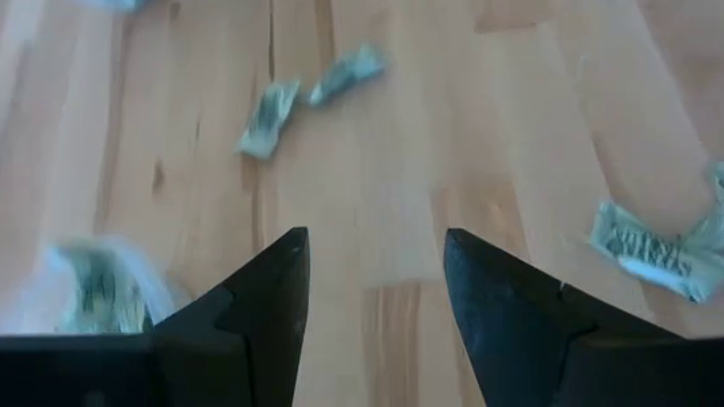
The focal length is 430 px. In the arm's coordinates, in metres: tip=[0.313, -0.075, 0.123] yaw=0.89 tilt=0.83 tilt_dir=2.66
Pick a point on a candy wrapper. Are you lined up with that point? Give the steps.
Candy wrapper: pixel (260, 140)
Going straight down, the gripper lands at: (412, 314)
Error right in the picture ~ -0.084 m
Error up in the picture ~ 0.103 m
Picture right, in the arm's axes = (cos(yaw), sin(yaw)) = (cos(0.89), sin(0.89)) = (0.629, 0.777)
Picture up, in the arm's axes = (-sin(yaw), cos(yaw)) = (-0.777, 0.629)
Move = error right * picture right + error up * picture up = -0.084 * (0.629, 0.777) + 0.103 * (-0.777, 0.629) = (-0.133, 0.000) m
Goal = tip + move = (0.313, -0.075) + (-0.133, 0.000) = (0.180, -0.075) m
Distance to move = sqrt((-0.133)**2 + 0.000**2) = 0.133 m
Lined up (within 0.02 m)? 0.133 >= 0.02, so no
